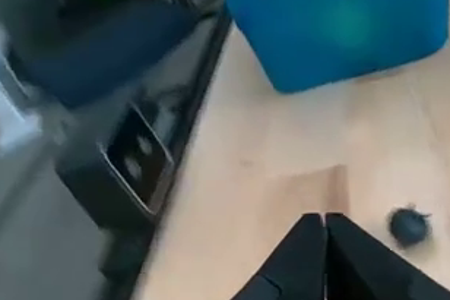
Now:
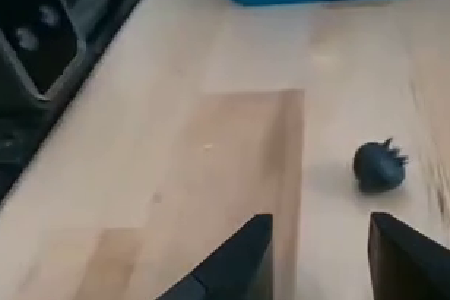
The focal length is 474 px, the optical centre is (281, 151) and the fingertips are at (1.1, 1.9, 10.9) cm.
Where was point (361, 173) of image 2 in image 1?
[395, 233]
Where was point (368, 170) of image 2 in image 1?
[399, 230]
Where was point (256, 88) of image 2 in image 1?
[307, 169]
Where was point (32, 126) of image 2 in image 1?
[145, 231]
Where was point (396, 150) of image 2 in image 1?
[419, 210]
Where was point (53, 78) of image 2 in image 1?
[152, 190]
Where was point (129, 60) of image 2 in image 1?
[204, 161]
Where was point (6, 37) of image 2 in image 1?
[119, 171]
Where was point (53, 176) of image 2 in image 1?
[167, 267]
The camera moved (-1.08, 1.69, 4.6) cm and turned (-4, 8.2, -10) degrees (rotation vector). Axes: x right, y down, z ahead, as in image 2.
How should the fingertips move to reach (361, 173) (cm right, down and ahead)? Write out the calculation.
Match in image 1: (395, 233)
Lens distortion: small
Without the rotation = (395, 233) rotated by (4, -8.2, 10) degrees = (312, 210)
Parallax in x = 312 - 361 = -49 px
Pixels from centre = 312 - 281 = 31 px
Depth = (focal length · move right - pixels from centre · move ahead) / parallax = (474 · (-1.08) - 31 · 4.6) / (-49) = (-511.92 - 142.6) / (-49) = -654.52 / (-49) = 13.4 cm
Right of the camera = (x - centre x) · depth / focal length = (361 - 281) · 13.4 / 474 = 2.3 cm
Down from the camera = (y - centre y) · depth / focal length = (173 - 151) · 13.4 / 474 = 0.6 cm
From the fingertips = (right, down, depth) - fingertips = (2.3, 0.6, 13.4) - (1.1, 1.9, 10.9) = (1.2, -1.3, 2.5) cm
Is that point where the fingertips would close? no
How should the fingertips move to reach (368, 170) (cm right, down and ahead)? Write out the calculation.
Match in image 1: (399, 230)
Lens distortion: small
Without the rotation = (399, 230) rotated by (4, -8.2, 10) degrees = (316, 208)
Parallax in x = 316 - 368 = -52 px
Pixels from centre = 316 - 281 = 35 px
Depth = (focal length · move right - pixels from centre · move ahead) / parallax = (474 · (-1.08) - 35 · 4.6) / (-52) = (-511.92 - 161) / (-52) = -672.92 / (-52) = 12.9 cm
Right of the camera = (x - centre x) · depth / focal length = (368 - 281) · 12.9 / 474 = 2.4 cm
Down from the camera = (y - centre y) · depth / focal length = (170 - 151) · 12.9 / 474 = 0.5 cm
From the fingertips = (right, down, depth) - fingertips = (2.4, 0.5, 12.9) - (1.1, 1.9, 10.9) = (1.3, -1.4, 2.0) cm
Is that point where the fingertips would close? no
